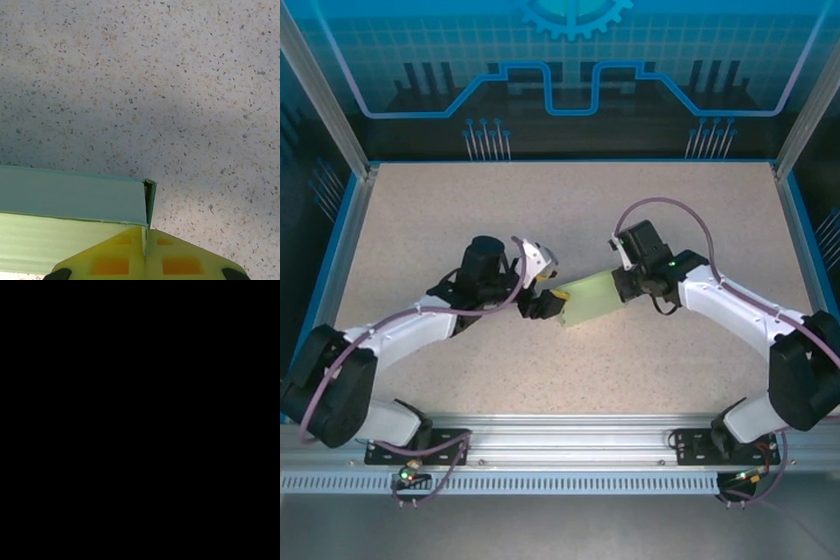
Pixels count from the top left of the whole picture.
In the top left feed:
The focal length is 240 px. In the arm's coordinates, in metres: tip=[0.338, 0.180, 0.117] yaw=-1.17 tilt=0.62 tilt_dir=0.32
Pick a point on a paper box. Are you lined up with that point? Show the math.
Paper box: pixel (36, 212)
Where the gripper would land if it went straight down: (137, 214)
Gap right in the picture ≈ -0.039 m
Gap up in the picture ≈ 0.012 m
Picture right, in the arm's axes = (cos(yaw), sin(yaw)) = (cos(-1.17), sin(-1.17)) = (0.390, -0.921)
Picture up, in the arm's axes = (-sin(yaw), cos(yaw)) = (0.921, 0.390)
Move = gap right * picture right + gap up * picture up = -0.039 * (0.390, -0.921) + 0.012 * (0.921, 0.390) = (-0.004, 0.041) m
New position = tip + move = (0.338, 0.180) + (-0.004, 0.041) = (0.334, 0.221) m
Length of the move = sqrt((-0.004)^2 + 0.041^2) = 0.041 m
Lined up (within 0.02 m)? 0.041 >= 0.02, so no
